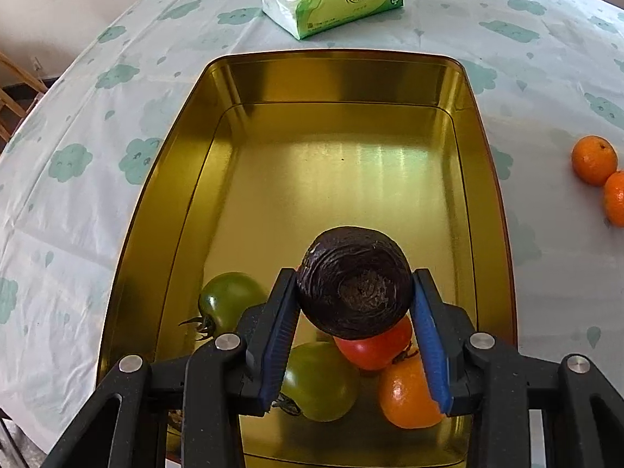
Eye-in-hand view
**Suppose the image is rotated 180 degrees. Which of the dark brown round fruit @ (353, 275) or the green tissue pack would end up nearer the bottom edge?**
the green tissue pack

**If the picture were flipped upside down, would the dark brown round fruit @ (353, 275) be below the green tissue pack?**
no

